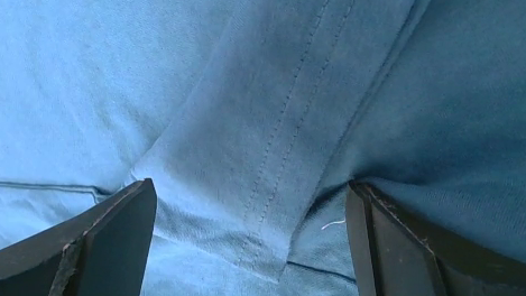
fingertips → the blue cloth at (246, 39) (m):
0.05
